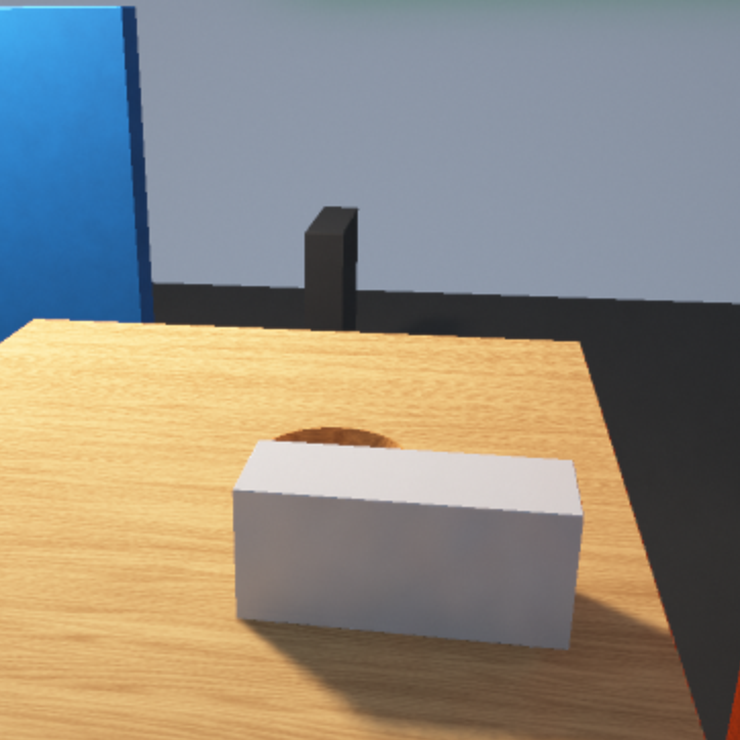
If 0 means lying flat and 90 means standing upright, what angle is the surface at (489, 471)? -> 0 deg
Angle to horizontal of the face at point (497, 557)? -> 90 deg
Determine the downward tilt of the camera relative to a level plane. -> 19 deg
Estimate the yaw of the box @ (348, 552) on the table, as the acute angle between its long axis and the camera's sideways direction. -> 6 deg
